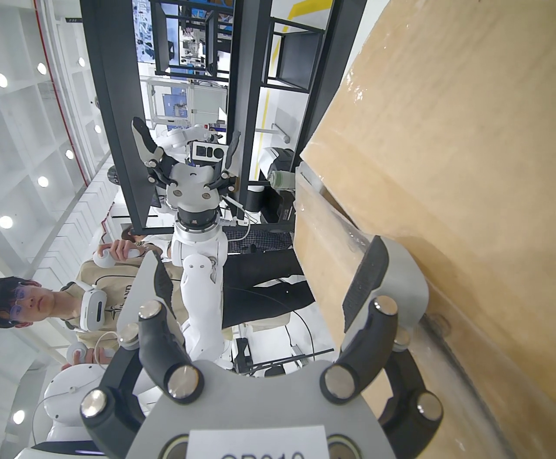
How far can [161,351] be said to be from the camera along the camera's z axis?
62 mm

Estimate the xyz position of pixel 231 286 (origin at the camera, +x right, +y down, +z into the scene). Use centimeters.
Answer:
(-18.0, 25.8, 85.8)

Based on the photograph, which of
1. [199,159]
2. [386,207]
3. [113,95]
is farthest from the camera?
[113,95]

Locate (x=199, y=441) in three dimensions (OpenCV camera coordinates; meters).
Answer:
(-0.017, 0.049, 0.044)

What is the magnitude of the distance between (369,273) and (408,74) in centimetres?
10.7

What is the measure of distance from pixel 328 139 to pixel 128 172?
1.876 feet

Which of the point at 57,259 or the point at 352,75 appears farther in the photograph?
the point at 57,259

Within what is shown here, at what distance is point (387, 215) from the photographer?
0.370ft

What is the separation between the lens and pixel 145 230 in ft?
2.090

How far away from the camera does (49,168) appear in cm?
376.5

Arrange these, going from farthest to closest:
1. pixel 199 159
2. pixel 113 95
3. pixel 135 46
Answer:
pixel 135 46 → pixel 113 95 → pixel 199 159

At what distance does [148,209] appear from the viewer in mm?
699

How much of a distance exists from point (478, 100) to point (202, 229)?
335 millimetres

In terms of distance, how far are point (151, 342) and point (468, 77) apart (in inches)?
6.22

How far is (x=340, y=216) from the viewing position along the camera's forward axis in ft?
0.484

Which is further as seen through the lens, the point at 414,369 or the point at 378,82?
the point at 378,82

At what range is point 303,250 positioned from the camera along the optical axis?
236 mm

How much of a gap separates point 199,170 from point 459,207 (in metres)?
0.284

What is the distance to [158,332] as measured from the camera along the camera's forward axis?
67 millimetres

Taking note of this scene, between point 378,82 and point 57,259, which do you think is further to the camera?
point 57,259

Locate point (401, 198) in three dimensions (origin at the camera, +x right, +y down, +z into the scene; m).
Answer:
(0.065, -0.013, 0.107)

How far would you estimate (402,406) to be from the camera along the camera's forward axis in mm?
59

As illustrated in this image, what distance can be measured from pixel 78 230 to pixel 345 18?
5.335 metres
